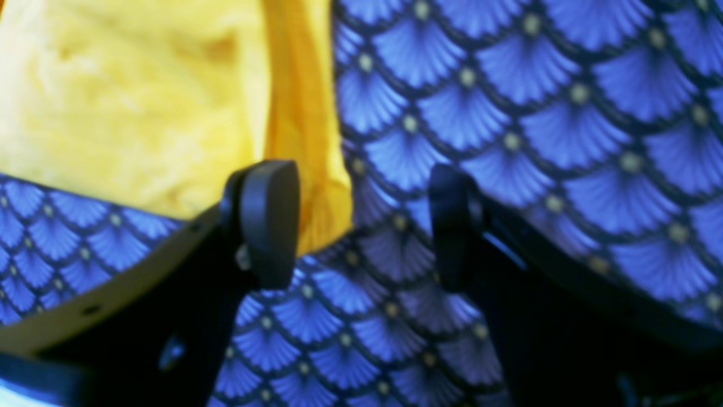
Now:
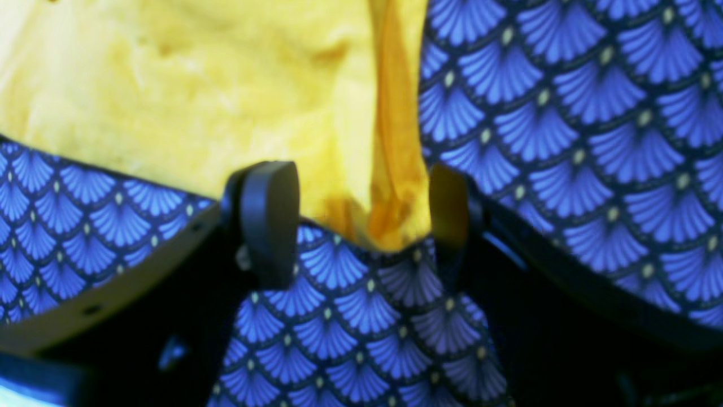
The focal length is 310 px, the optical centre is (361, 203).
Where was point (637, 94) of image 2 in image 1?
[569, 65]
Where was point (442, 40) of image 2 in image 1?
[353, 19]
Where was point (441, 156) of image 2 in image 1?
[366, 148]
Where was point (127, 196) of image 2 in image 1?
[55, 208]
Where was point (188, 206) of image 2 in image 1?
[113, 215]
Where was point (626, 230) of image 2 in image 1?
[570, 221]
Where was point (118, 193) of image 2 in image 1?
[47, 206]
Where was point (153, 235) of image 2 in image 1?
[83, 247]
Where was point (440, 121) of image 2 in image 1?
[360, 110]
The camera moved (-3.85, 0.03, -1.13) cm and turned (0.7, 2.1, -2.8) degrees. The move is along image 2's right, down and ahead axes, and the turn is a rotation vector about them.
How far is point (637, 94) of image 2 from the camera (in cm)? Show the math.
In image 1: (569, 65)
Lens distortion: small
With the camera's turn undone = (569, 65) rotated by (-0.7, -2.1, 2.8) degrees = (558, 82)
Parallax in x = 558 - 637 = -79 px
Pixels from centre = 558 - 361 = 197 px
Depth = (focal length * move right - pixels from centre * move ahead) / parallax = (310 * (-3.85) - 197 * (-1.13)) / (-79) = (-1193.5 - (-222.61)) / (-79) = -970.89 / (-79) = 12.3 cm
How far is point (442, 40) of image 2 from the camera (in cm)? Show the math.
In image 1: (353, 19)
Lens distortion: small
With the camera's turn undone = (353, 19) rotated by (-0.7, -2.1, 2.8) degrees = (351, 23)
Parallax in x = 351 - 442 = -91 px
Pixels from centre = 351 - 361 = -10 px
Depth = (focal length * move right - pixels from centre * move ahead) / parallax = (310 * (-3.85) - (-10) * (-1.13)) / (-91) = (-1193.5 - 11.3) / (-91) = -1204.8 / (-91) = 13.2 cm
